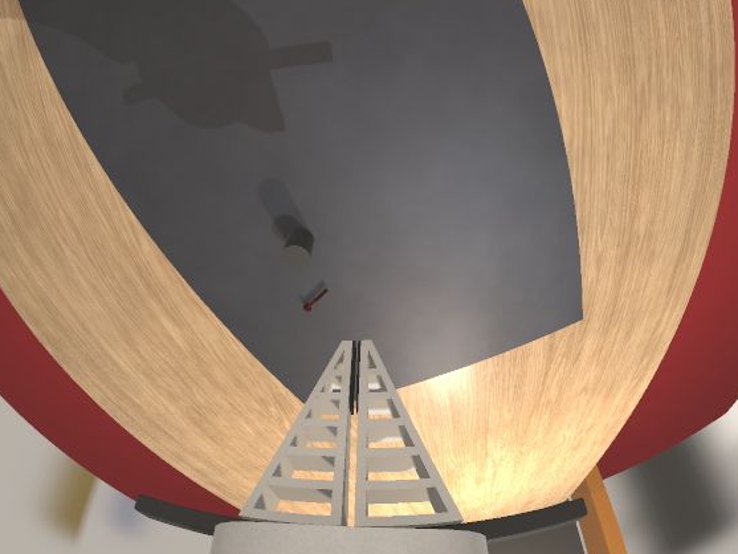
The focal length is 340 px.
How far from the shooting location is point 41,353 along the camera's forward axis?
1.489m

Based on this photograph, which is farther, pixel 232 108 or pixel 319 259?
pixel 319 259

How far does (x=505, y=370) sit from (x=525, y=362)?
0.024m

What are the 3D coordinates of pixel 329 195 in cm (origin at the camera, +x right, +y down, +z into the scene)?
(-2.7, -5.5, 22.7)

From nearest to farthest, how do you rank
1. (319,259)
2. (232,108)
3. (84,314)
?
(232,108)
(319,259)
(84,314)

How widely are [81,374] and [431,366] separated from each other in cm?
49.2

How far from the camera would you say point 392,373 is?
33.9cm

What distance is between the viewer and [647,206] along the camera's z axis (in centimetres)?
23.2

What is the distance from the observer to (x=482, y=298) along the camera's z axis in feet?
0.932

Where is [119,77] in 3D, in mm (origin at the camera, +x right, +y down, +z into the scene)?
(-175, -137, 165)

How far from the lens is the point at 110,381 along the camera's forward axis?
1.210 feet

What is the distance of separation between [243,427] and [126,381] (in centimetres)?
17.3

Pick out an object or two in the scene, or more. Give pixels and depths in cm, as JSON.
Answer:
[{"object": "bolt", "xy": [309, 305], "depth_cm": 27.8}]

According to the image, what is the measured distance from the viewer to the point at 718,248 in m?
1.111

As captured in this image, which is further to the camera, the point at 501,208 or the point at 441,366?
the point at 441,366

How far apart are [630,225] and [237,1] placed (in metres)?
0.351

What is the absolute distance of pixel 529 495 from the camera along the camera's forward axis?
68.4 centimetres

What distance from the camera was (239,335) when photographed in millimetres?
305
